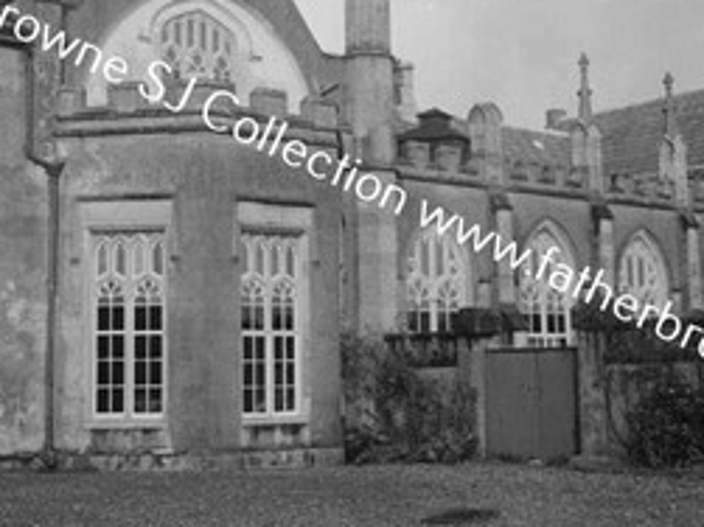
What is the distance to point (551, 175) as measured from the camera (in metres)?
31.2

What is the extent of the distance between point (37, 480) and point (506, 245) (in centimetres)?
1387

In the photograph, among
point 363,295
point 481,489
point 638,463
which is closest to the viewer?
point 481,489

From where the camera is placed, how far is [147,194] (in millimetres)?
21230

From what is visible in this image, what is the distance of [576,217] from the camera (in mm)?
31927

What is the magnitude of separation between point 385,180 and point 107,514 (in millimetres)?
13865

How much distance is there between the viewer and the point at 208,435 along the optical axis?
20.7 metres

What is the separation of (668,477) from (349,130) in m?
10.7

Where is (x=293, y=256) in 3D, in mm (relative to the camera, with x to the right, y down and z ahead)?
(-1008, -128, 22171)

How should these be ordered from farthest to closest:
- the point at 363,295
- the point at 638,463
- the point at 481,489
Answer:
1. the point at 363,295
2. the point at 638,463
3. the point at 481,489

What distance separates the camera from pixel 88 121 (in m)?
21.5

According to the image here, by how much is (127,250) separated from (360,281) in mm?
6483

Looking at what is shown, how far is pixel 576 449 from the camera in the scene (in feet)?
70.7

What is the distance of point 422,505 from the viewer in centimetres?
1493

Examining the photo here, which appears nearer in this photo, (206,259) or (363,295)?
(206,259)

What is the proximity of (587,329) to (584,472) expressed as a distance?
255cm

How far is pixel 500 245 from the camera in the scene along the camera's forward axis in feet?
96.1

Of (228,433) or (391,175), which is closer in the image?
(228,433)

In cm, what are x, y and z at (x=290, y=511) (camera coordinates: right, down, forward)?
(-67, 271, 1429)

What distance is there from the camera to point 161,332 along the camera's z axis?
21.1 metres

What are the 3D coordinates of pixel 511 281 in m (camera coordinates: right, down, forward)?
(3.73, 0.42, 29.83)

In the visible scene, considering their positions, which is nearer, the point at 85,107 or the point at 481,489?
the point at 481,489

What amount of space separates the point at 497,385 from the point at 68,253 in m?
7.71
